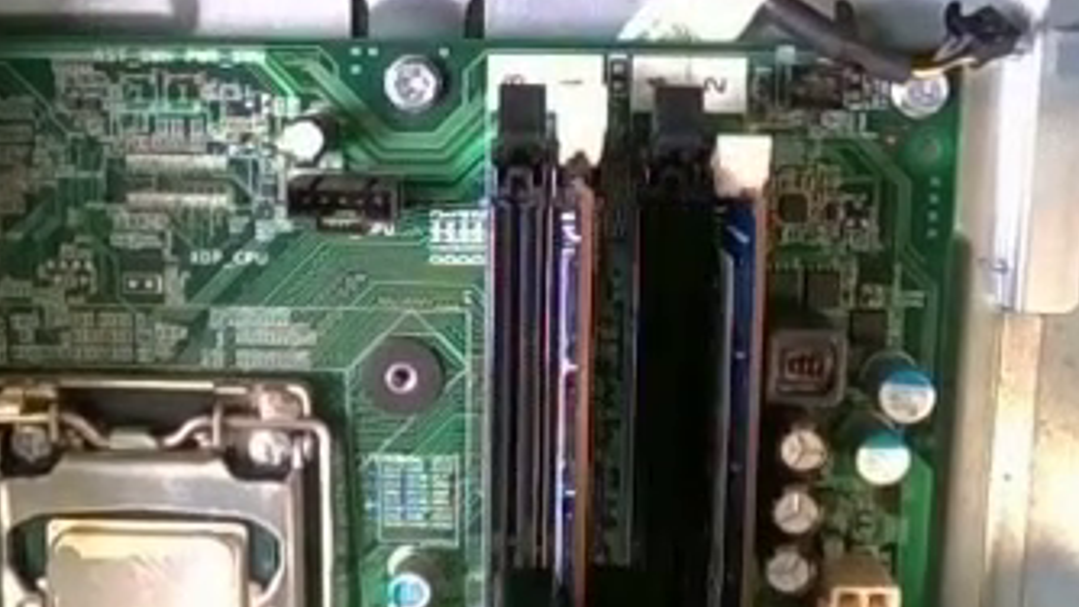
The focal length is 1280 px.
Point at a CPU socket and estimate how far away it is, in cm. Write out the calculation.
Location: (166, 518)
Endpoints: (0, 585), (331, 550)
Span in pixels = sqrt((331 - 0)^2 + (585 - 550)^2) = 333 px
Physical span ≈ 5.0 cm
Distance from the camera = focal length * physical span / span in pixels = 1280 * 5.0 / 333 = 19.2 cm
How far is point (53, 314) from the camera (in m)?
0.19
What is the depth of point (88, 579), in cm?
19.0
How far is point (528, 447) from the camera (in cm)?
15.6
